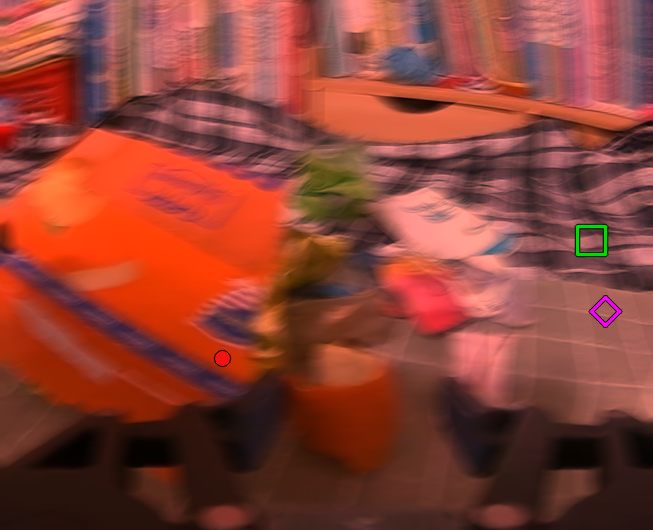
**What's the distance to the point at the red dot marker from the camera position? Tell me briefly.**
Approximately 15.1 centimeters.

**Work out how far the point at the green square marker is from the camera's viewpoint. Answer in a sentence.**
The point at the green square marker sits about 33.0 centimeters away.

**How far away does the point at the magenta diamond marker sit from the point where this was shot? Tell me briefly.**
Maybe 23.3 centimeters.

